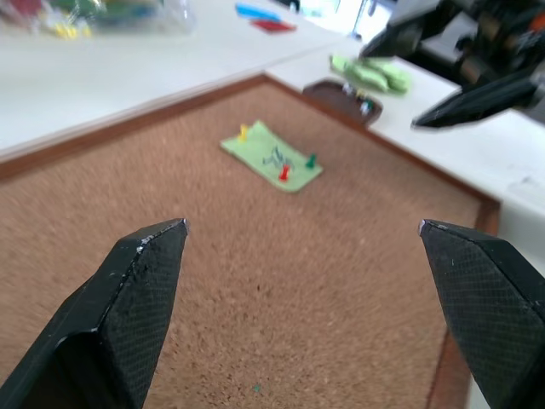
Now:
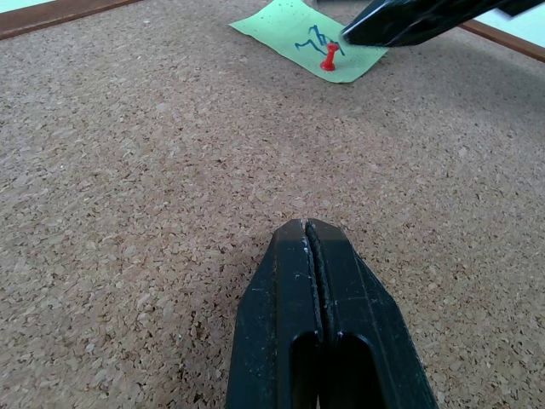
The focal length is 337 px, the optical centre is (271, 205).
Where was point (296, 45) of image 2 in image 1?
[263, 162]
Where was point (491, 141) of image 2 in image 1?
[382, 233]
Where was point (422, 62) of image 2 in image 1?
[347, 174]
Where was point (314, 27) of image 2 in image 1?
[275, 148]
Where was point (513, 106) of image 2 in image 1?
[402, 208]
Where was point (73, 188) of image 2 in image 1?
hidden
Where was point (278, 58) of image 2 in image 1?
[251, 171]
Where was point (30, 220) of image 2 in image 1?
hidden
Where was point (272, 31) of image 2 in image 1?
[247, 150]
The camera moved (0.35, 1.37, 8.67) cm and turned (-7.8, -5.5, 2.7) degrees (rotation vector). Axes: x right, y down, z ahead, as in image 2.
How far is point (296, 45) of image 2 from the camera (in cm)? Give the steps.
Same point in image 1: (263, 162)
Lens distortion: small
With the camera's turn undone = (263, 162) rotated by (7.8, 5.5, -2.7) degrees = (292, 114)
Parallax in y = 114 - 45 = 69 px
Pixels from centre = 114 - 205 = -91 px
Depth = (focal length * move down - pixels from centre * move ahead) / parallax = (337 * 1.37 - (-91) * 8.67) / 69 = (461.69 - (-788.97)) / 69 = 1250.66 / 69 = 18.1 cm
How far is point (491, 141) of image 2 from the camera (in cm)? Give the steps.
Same point in image 1: (382, 233)
Lens distortion: small
With the camera's turn undone = (382, 233) rotated by (7.8, 5.5, -2.7) degrees = (419, 181)
Parallax in x = 419 - 491 = -72 px
Pixels from centre = 419 - 271 = 148 px
Depth = (focal length * move right - pixels from centre * move ahead) / parallax = (337 * 0.35 - 148 * 8.67) / (-72) = (117.95 - 1283.16) / (-72) = -1165.21 / (-72) = 16.2 cm
